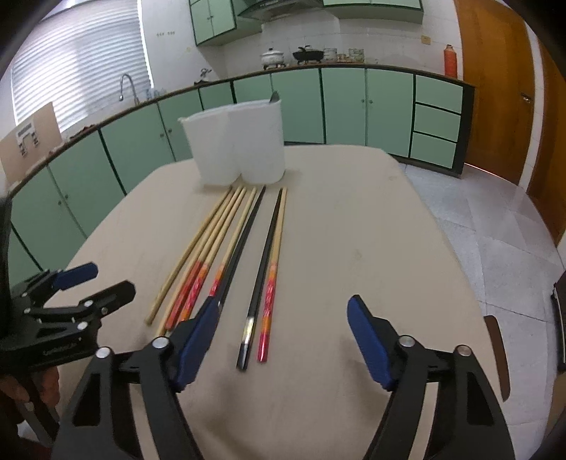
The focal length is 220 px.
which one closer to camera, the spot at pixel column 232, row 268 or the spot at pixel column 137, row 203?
The spot at pixel column 232, row 268

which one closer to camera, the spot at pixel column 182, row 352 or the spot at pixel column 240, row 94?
The spot at pixel column 182, row 352

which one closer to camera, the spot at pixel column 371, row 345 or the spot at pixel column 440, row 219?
The spot at pixel column 371, row 345

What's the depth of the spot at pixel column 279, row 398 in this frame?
113 mm

